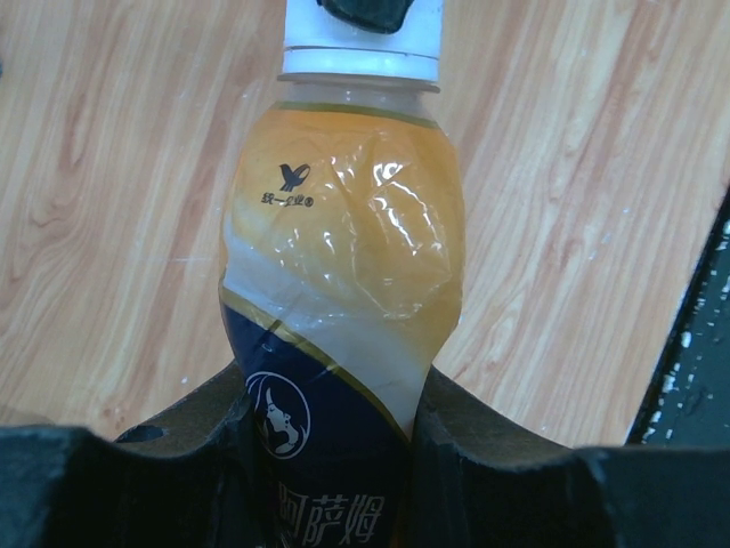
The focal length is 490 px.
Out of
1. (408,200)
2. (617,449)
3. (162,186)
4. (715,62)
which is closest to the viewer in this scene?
(617,449)

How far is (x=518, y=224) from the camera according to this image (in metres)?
0.263

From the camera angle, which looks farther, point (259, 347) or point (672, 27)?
point (672, 27)

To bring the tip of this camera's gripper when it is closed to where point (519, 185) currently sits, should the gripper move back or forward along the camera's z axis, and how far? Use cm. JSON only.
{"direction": "forward", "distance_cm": 11.4}

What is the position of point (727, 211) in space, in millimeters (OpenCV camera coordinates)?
(176, -30, 248)

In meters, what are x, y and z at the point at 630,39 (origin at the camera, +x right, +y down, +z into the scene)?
(0.134, -0.118, 0.255)

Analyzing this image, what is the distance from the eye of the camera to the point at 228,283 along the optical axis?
87 millimetres

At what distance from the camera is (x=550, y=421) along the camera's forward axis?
0.850 feet

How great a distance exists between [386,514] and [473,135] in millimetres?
218

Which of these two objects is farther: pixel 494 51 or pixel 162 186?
pixel 162 186

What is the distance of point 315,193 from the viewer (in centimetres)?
7.9

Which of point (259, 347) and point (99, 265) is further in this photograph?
point (99, 265)

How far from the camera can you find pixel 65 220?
0.305 metres

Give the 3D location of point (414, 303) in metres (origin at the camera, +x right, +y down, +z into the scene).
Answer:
(0.008, 0.005, 0.080)

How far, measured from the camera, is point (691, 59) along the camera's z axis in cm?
25.1

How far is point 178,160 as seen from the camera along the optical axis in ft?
0.961

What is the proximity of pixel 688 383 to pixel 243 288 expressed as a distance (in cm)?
25.1

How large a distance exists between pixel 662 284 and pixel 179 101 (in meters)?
0.286

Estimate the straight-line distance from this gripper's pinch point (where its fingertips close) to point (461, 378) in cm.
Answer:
13.7

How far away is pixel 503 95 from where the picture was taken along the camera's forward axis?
0.867 ft

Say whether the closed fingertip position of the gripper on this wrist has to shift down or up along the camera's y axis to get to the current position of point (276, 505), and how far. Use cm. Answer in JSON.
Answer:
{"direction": "down", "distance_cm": 2.5}

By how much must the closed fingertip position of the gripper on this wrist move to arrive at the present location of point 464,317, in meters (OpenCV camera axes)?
(0.062, 0.005, 0.117)

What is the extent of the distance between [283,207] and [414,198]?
0.070 feet

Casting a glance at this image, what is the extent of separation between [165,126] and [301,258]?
259mm

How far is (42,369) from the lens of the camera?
0.307 m

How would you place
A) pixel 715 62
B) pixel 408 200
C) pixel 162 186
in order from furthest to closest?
1. pixel 162 186
2. pixel 715 62
3. pixel 408 200

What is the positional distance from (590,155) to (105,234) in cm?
28.3
